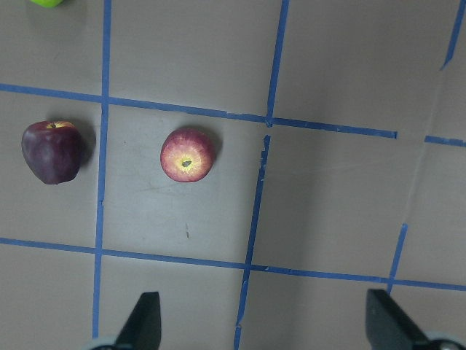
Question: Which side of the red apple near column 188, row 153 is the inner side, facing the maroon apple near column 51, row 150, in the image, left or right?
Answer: left

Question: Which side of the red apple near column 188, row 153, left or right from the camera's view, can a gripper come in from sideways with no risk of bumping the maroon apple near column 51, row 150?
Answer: right

